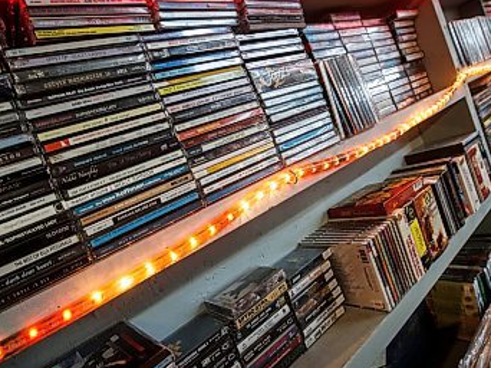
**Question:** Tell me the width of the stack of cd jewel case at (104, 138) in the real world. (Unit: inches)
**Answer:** Best guess: 5.0in.

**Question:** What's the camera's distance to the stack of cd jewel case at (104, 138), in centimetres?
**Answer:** About 43.0cm from the camera.

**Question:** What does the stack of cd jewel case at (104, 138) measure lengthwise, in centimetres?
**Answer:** Looks like 21.0cm.

